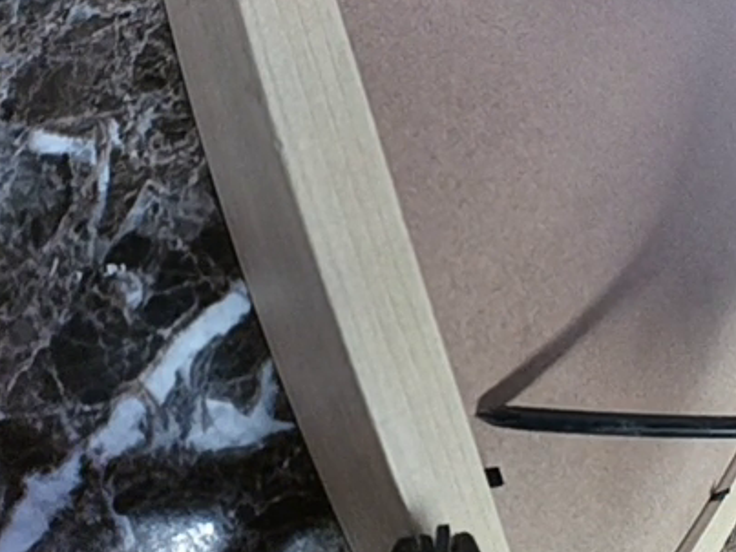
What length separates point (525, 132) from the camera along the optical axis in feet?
0.433

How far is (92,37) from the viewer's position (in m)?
0.093

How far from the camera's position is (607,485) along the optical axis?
14.4cm

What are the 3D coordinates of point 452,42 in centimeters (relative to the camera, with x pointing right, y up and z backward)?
(1.7, 4.7, -12.1)

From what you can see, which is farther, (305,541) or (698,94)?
(698,94)

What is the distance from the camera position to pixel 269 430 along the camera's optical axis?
0.360 feet

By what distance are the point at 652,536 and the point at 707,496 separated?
0.043 m

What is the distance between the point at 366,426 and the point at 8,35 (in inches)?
3.32

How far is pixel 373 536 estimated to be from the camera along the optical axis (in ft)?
0.346

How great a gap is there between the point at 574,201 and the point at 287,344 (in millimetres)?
78

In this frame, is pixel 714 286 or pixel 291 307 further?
pixel 714 286

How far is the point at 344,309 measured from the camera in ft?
0.298

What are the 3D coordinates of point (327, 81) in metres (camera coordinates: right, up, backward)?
(-0.006, 0.029, -0.092)

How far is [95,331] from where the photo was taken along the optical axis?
0.092 meters

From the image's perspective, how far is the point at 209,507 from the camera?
10.1 cm

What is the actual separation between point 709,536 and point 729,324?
0.076 meters

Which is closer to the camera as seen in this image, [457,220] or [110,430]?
[110,430]
